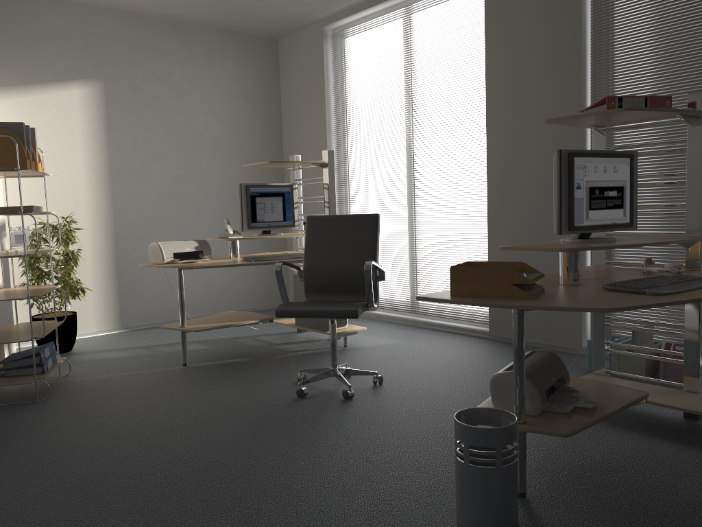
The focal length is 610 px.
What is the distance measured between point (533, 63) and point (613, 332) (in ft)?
6.54

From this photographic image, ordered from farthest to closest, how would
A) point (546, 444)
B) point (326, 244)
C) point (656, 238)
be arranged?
point (326, 244) → point (656, 238) → point (546, 444)

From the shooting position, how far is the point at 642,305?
2.01m

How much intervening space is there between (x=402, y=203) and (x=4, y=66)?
11.8ft

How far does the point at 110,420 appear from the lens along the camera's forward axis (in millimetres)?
3241

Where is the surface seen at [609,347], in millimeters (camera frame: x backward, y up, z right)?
(-3305, -457, 1407)

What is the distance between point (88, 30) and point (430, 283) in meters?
3.82

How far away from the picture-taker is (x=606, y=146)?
3181 mm

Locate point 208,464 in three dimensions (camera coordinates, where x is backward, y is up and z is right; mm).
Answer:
(-2628, -870, -615)

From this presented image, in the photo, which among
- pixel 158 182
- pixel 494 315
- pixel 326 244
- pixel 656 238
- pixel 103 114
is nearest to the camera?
pixel 656 238

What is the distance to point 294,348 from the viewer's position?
4.79 meters

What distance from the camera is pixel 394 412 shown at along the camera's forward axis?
323 cm

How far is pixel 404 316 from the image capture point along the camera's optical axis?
5.74 m

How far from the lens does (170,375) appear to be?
413 cm

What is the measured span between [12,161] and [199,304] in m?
2.87

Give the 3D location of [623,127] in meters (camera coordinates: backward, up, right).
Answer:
(-3.12, 0.70, 1.40)

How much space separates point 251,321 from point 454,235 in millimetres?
1963

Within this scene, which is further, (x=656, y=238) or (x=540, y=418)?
(x=656, y=238)

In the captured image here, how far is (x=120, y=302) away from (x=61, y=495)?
3.57 m

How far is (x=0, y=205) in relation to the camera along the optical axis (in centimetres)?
430

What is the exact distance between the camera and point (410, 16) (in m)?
5.34

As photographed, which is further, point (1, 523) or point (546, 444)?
point (546, 444)

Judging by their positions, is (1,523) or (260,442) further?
(260,442)
